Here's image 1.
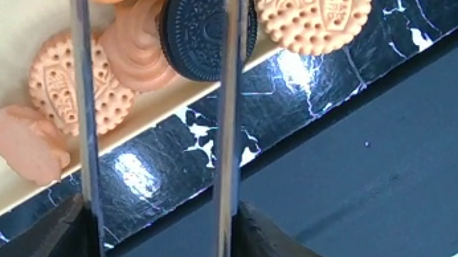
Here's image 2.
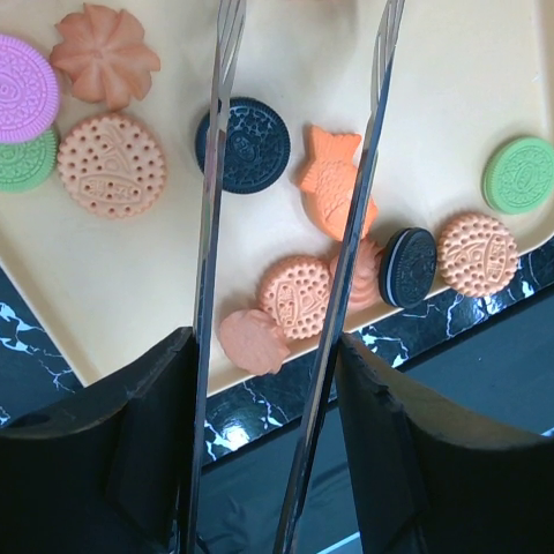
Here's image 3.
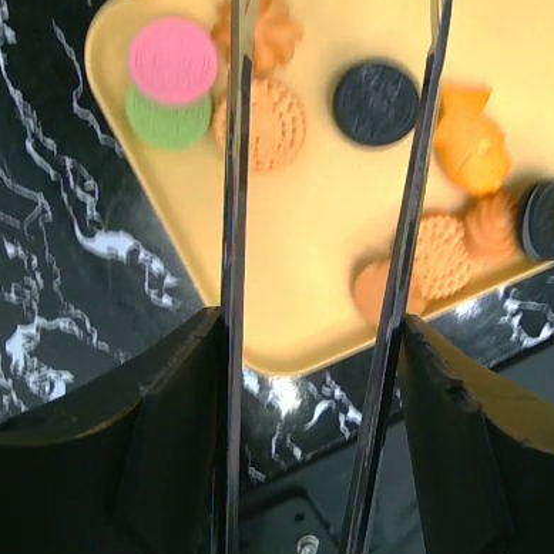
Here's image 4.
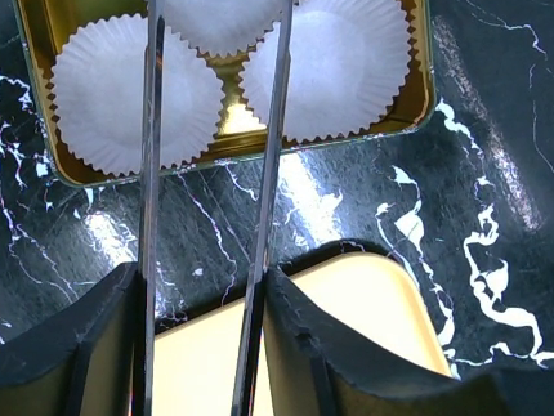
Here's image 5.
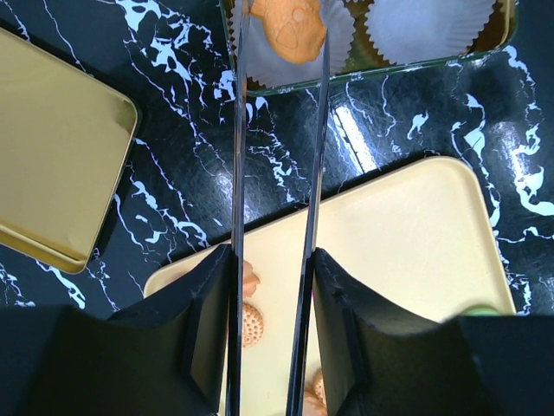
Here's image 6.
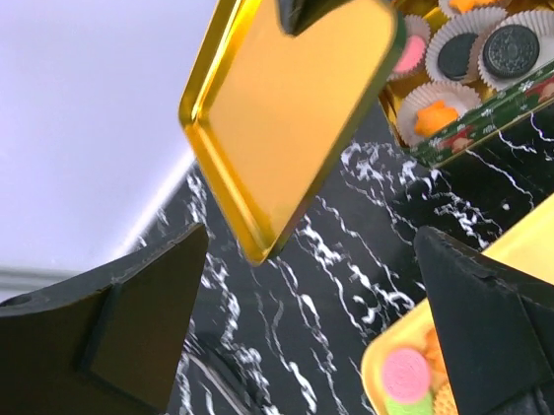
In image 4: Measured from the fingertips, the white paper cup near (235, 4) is 13.7 cm away.
